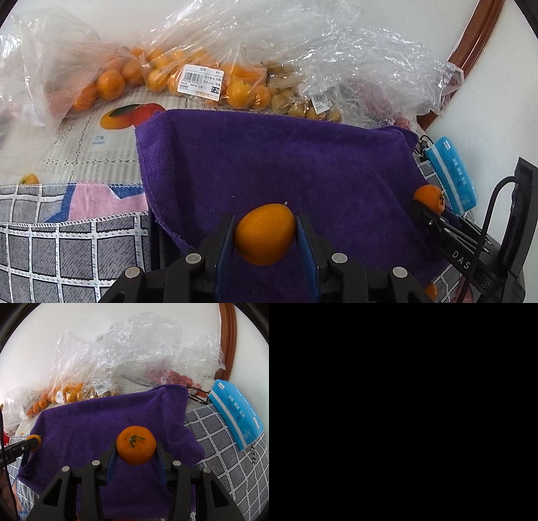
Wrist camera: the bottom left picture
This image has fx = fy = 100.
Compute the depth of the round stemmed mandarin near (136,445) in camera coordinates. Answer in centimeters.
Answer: About 9.4 centimeters
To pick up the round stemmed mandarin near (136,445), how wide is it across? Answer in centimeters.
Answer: About 4.0 centimeters
